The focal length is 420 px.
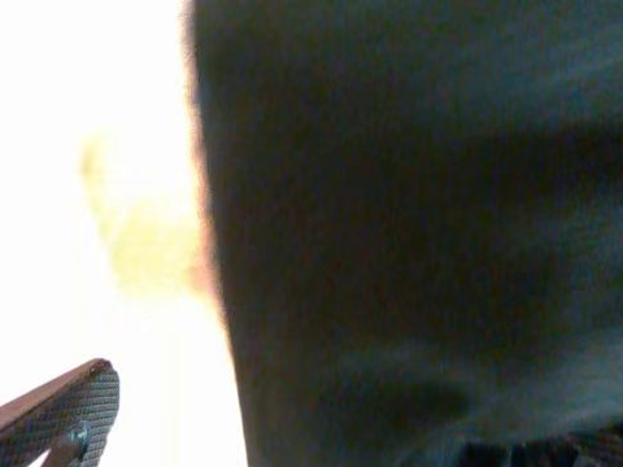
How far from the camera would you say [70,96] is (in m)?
0.098

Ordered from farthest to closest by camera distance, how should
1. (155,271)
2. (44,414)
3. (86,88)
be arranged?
1. (155,271)
2. (86,88)
3. (44,414)

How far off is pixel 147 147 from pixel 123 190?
1.5 cm

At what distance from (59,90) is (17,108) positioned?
0.043ft

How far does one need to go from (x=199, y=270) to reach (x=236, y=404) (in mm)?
55

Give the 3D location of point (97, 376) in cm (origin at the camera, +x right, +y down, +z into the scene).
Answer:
(-4.5, 3.0, 8.8)

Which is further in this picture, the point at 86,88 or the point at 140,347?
the point at 140,347

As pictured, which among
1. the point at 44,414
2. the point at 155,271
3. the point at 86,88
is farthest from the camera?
the point at 155,271

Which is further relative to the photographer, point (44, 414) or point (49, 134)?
point (49, 134)

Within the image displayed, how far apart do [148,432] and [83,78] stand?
13.0 cm

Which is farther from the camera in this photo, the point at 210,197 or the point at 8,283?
the point at 8,283

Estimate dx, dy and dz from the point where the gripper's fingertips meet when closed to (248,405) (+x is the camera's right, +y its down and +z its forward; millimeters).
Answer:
(-21, 22, 41)

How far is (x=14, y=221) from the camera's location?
0.393 feet

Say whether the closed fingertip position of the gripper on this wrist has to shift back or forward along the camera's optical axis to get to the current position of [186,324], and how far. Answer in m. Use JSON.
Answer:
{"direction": "forward", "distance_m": 0.034}

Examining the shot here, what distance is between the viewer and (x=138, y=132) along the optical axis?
100 millimetres

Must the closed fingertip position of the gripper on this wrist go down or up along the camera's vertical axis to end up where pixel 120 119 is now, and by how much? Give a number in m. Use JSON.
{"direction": "up", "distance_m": 0.061}

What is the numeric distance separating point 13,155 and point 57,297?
0.047 m

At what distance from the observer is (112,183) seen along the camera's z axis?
109 millimetres

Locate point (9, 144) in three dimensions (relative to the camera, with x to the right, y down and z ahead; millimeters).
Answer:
(-76, -22, 107)

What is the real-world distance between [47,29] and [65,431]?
8.3 cm

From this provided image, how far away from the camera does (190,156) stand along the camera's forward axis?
0.101 meters

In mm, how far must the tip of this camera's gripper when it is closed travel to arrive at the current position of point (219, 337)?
45

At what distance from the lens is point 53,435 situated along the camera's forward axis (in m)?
0.075

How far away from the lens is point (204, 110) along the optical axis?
0.095 metres

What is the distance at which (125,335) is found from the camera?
136 mm

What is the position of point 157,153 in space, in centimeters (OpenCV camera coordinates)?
(-3.7, -1.9, 10.2)

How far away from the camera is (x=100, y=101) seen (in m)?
0.098
